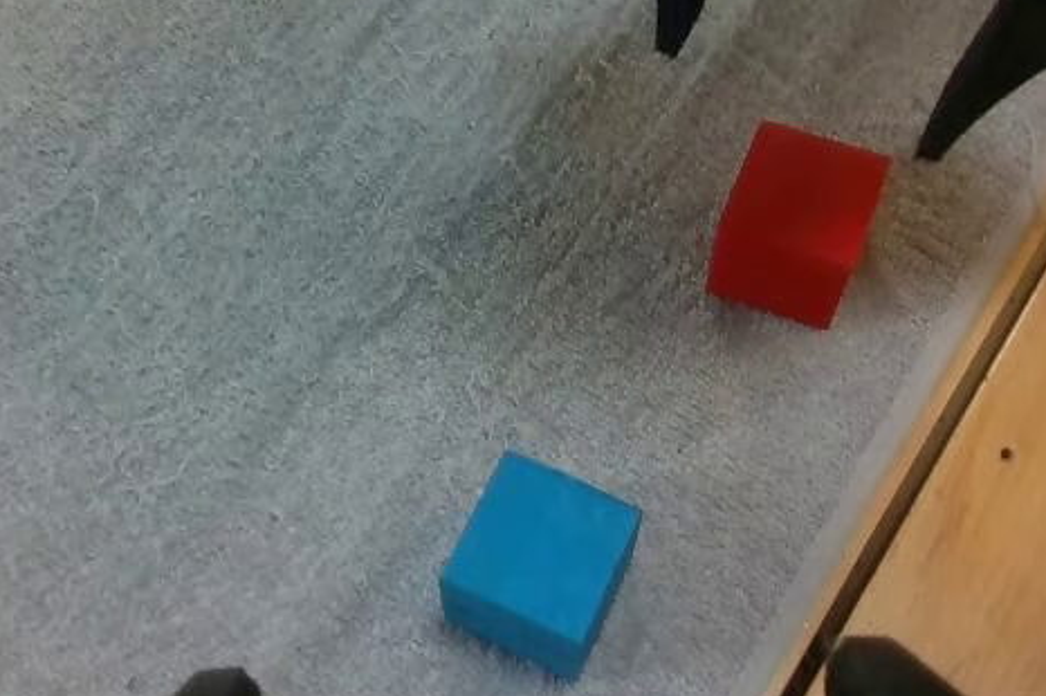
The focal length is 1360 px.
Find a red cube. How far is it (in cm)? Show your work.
Location: (806, 191)
Edges: (768, 310), (822, 138)
Span in pixels = sqrt((822 - 768)**2 + (310 - 138)**2) = 180 px
Physical span ~ 5.3 cm
Depth = focal length * physical span / span in pixels = 1360 * 5.3 / 180 = 40.0 cm
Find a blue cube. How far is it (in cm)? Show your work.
Location: (537, 566)
Edges: (498, 646), (581, 481)
Span in pixels = sqrt((581 - 498)**2 + (646 - 481)**2) = 185 px
Physical span ~ 5.1 cm
Depth = focal length * physical span / span in pixels = 1360 * 5.1 / 185 = 37.5 cm
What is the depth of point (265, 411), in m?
0.412
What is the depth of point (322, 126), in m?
0.458
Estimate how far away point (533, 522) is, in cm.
35.0
